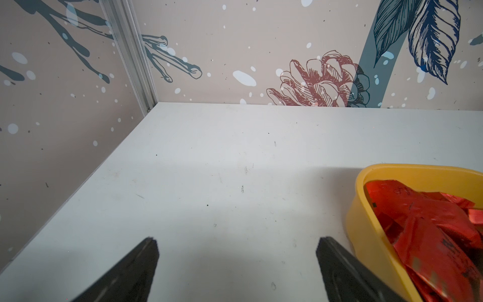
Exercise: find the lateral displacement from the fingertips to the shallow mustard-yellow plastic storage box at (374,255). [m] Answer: right: 0.111 m
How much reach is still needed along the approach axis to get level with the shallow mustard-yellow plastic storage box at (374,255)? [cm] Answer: 2.4 cm
